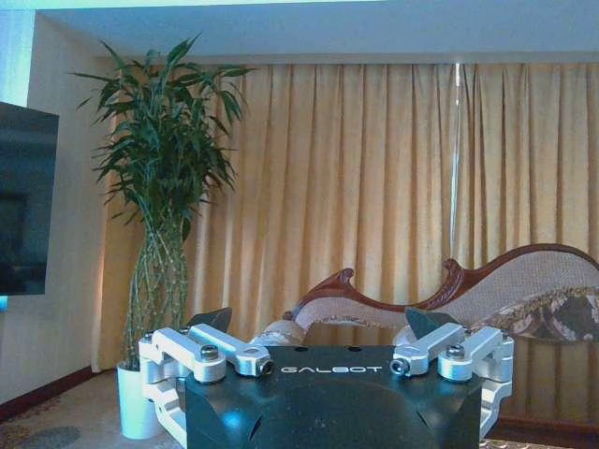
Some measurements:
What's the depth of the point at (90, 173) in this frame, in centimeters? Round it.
251 cm
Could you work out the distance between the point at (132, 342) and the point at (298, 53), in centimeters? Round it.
203 cm
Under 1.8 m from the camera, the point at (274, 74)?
no
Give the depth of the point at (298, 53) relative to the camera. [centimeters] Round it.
244 cm
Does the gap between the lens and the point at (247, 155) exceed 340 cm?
no
